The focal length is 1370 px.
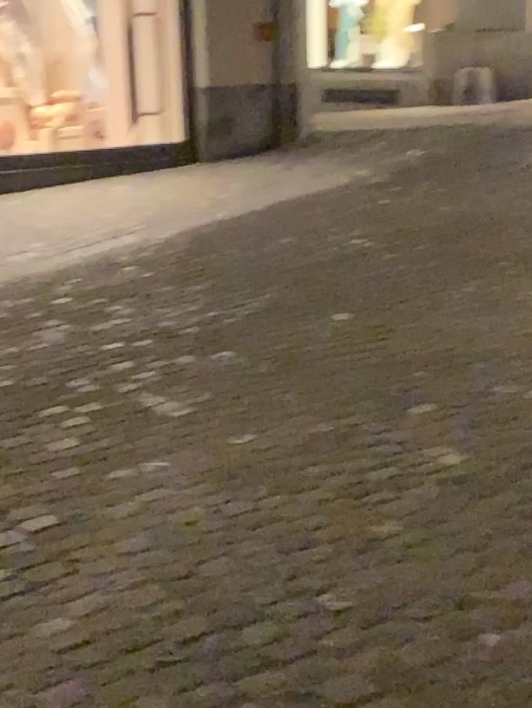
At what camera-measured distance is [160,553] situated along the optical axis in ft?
10.9

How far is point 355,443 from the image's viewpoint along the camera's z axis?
3909 millimetres

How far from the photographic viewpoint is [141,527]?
349 cm

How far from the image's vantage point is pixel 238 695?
102 inches

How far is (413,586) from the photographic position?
2965mm

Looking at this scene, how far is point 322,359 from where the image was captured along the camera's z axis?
479 centimetres
